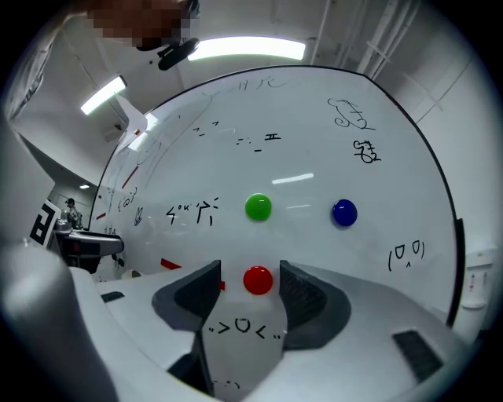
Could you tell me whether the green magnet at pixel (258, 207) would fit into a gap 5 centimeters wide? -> yep
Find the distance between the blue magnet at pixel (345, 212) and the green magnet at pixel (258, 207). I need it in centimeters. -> approximately 9.4 centimeters
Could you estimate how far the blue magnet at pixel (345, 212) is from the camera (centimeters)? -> approximately 10.6 centimeters
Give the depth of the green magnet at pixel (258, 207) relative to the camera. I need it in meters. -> approximately 0.128 meters
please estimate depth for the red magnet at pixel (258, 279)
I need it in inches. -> approximately 4.3 inches
